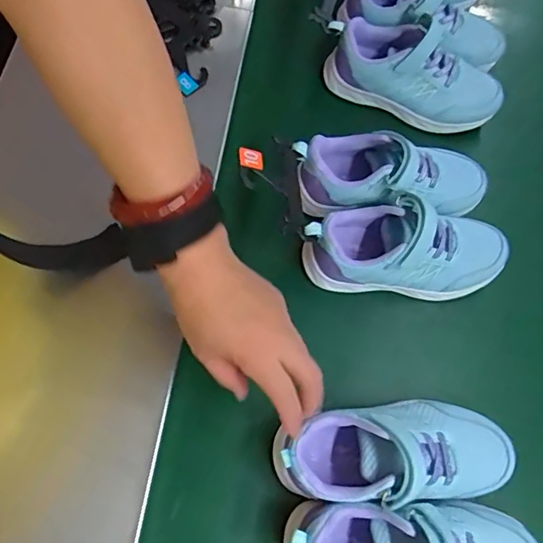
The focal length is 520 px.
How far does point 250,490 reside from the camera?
0.45 m

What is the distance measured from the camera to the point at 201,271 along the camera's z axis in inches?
13.20

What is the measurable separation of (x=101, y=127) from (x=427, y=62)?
371 millimetres

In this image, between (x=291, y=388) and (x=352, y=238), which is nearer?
(x=291, y=388)

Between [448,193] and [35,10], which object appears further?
[448,193]

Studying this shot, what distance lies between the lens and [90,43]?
0.887 ft

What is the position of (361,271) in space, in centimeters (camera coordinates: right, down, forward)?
(8.0, 0.0, 47.3)

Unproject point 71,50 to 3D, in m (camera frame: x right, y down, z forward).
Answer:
(-0.107, -0.118, 0.270)

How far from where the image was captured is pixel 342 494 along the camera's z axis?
39.8 cm

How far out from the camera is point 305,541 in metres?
0.37

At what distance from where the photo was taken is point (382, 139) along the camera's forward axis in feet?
1.61

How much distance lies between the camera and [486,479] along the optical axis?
1.398 feet

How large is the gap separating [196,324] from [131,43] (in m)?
0.17

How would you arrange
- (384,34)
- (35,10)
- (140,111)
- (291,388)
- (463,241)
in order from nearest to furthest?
1. (35,10)
2. (140,111)
3. (291,388)
4. (463,241)
5. (384,34)

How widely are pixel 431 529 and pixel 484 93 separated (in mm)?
419

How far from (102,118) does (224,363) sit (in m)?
0.18

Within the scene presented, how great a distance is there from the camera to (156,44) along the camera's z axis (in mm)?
298

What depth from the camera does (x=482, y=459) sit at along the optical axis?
42.9cm

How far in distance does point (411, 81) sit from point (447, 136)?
86 millimetres

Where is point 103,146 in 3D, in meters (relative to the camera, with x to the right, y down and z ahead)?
(-0.101, -0.075, 0.307)

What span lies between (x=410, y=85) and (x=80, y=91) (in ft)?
1.22

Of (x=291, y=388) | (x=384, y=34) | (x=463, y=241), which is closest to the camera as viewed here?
(x=291, y=388)
